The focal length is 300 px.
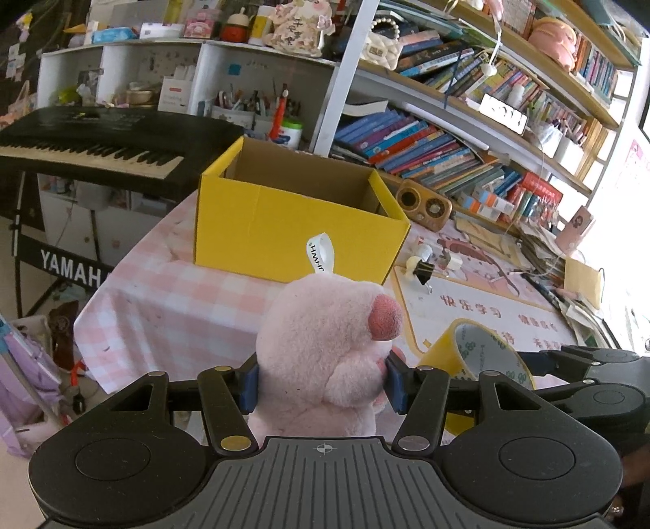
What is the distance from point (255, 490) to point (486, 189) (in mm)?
1034

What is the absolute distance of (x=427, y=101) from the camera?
73.0 centimetres

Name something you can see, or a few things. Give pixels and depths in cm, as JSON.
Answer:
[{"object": "keyboard", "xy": [94, 150], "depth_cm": 50.4}, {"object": "pink checked tablecloth", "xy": [170, 309], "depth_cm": 28.7}, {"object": "pink plush toy", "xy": [325, 346], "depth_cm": 11.5}, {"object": "open yellow cardboard box", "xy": [293, 227], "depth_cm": 32.6}]

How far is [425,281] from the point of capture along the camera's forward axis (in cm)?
43.5

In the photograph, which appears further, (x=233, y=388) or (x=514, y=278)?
(x=514, y=278)

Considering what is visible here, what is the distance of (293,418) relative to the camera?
11.3 centimetres

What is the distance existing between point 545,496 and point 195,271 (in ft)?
1.200

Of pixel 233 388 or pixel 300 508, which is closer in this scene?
pixel 300 508

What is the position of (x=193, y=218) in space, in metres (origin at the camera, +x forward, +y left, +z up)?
(0.425, 0.203, 0.095)

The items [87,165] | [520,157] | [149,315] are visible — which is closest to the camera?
[149,315]

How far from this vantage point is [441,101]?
673mm

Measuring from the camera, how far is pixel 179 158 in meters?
0.569

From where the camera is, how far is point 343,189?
1.670 feet

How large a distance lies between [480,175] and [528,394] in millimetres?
948

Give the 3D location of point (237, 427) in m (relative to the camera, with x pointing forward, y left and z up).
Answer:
(0.066, 0.022, -0.036)

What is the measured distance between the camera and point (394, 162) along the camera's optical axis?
83.3 cm

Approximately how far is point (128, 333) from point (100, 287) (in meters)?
0.070

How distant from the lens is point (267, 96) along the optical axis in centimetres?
84.3
